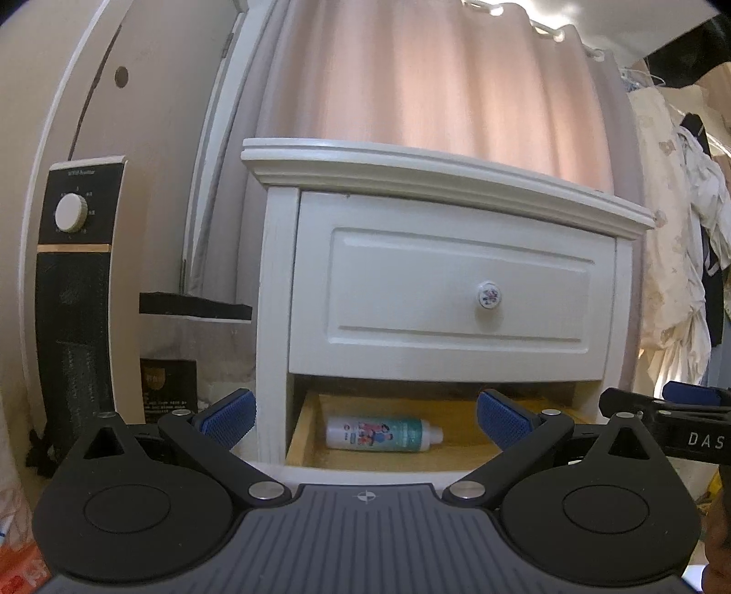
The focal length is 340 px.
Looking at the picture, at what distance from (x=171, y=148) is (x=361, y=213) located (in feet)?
1.998

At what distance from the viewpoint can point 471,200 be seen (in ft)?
1.071

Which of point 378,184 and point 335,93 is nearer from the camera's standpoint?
point 378,184

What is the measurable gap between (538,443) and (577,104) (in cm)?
119.2

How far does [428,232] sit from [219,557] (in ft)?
1.084

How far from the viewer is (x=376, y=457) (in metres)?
0.413

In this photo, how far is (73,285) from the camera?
24.0 cm

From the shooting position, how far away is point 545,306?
35.0 cm

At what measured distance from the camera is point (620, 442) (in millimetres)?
74

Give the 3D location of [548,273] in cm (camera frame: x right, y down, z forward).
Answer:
(20.8, -4.2, 34.8)

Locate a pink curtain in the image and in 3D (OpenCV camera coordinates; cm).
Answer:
(434, 91), at (18.9, -59.4, 78.0)

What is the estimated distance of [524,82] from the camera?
2.573 feet

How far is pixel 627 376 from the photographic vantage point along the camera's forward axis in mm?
805

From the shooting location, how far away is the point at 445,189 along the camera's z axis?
1.039 ft

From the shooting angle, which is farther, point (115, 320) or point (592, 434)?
point (115, 320)

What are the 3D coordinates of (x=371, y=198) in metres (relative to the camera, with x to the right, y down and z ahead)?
(0.006, -0.112, 0.331)

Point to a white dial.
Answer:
[71, 214]

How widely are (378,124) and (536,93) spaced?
1.686 ft

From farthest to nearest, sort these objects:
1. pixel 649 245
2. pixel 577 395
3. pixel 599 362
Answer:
pixel 649 245 > pixel 577 395 > pixel 599 362
